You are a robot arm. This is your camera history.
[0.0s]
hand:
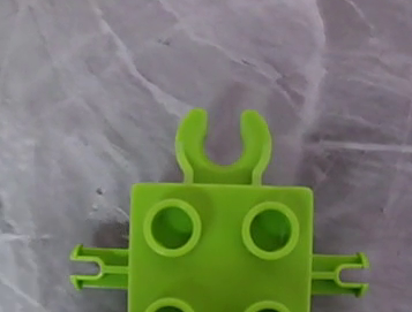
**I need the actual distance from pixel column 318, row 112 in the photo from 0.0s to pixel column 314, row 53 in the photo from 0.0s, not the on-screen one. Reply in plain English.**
The 3D distance between pixel column 318, row 112 in the photo from 0.0s and pixel column 314, row 53 in the photo from 0.0s comes to 0.6 inches.

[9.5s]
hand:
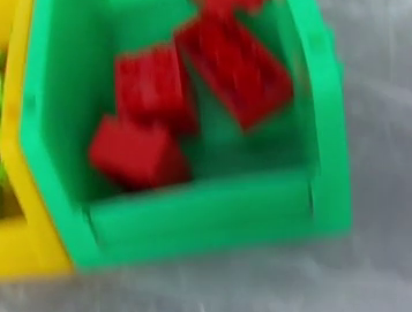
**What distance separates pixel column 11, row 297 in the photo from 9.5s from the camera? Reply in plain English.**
Pixel column 11, row 297 in the photo from 9.5s has a depth from the camera of 9.6 inches.

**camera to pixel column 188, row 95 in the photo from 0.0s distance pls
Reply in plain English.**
In camera coordinates, pixel column 188, row 95 in the photo from 0.0s has a depth of 4.3 inches.

